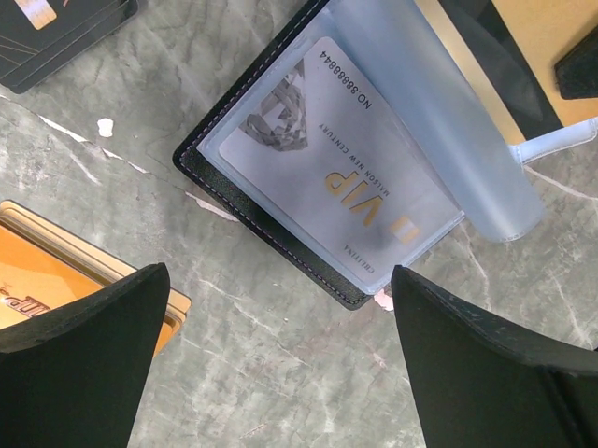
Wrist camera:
If the black card located at <3, 28> were knocked straight sideways toward the closer of the photo's left and right edges, which edge would it head for, left or right?
left
Turning the photo upside down by flipping it top to bottom, on which side would the orange-gold card located at <8, 282> appear, left or right?
left
Someone sharing the camera's viewpoint is told to glance toward the black card located at <3, 28>. With 12 o'clock straight ahead, should they glance nearer 9 o'clock or 3 o'clock?
9 o'clock
